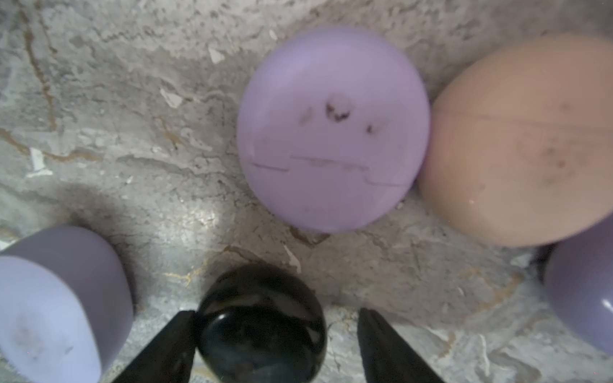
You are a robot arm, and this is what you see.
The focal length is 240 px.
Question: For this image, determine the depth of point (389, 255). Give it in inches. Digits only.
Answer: 3.7

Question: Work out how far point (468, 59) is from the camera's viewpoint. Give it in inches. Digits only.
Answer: 2.8

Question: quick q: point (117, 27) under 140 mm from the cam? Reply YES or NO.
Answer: YES

